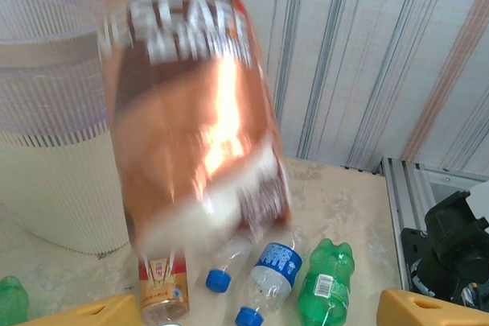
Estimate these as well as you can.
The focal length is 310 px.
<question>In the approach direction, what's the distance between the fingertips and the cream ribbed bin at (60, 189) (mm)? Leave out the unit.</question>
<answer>248</answer>
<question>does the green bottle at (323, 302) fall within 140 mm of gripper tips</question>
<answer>no</answer>
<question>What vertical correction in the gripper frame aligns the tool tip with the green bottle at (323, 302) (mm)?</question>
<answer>206 down</answer>
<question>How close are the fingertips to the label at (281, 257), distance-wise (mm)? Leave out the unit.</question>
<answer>322</answer>
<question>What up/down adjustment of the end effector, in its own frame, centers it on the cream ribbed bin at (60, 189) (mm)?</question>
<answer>82 down</answer>
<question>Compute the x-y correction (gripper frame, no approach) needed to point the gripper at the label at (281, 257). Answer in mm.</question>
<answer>33 right and 186 down</answer>
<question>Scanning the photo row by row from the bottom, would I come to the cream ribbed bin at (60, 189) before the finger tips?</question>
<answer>no</answer>
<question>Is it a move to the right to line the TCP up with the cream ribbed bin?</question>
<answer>no</answer>
